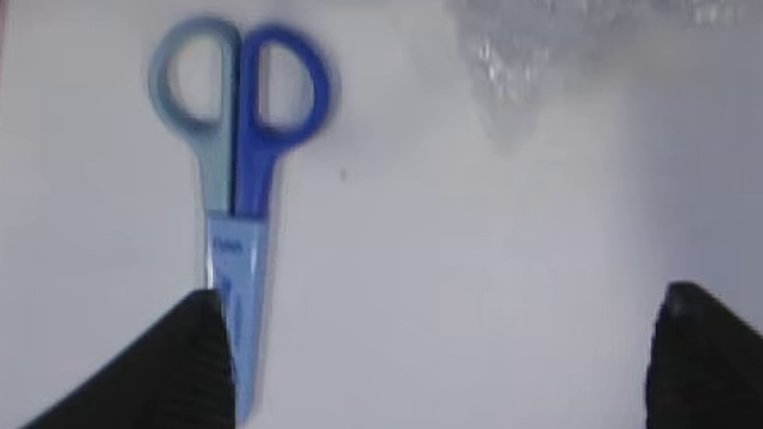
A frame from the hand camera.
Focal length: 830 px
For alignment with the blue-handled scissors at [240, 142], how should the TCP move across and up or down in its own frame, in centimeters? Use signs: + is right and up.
-5.5, -3.1
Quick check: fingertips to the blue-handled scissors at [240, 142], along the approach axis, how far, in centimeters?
12.6
